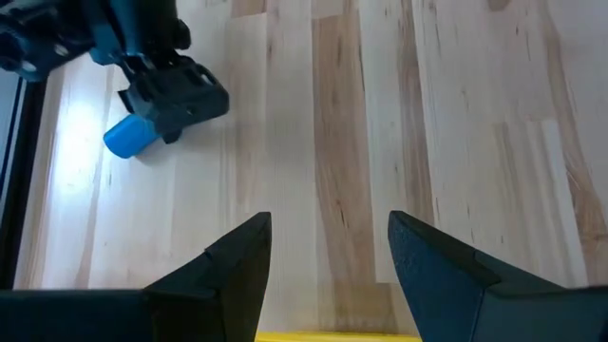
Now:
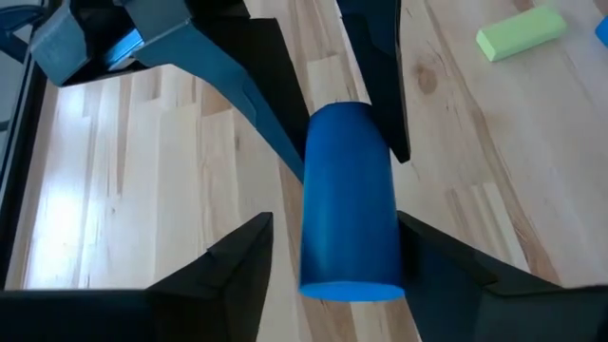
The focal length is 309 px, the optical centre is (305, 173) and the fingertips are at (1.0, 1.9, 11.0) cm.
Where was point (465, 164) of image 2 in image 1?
[524, 98]
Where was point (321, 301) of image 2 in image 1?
[342, 220]
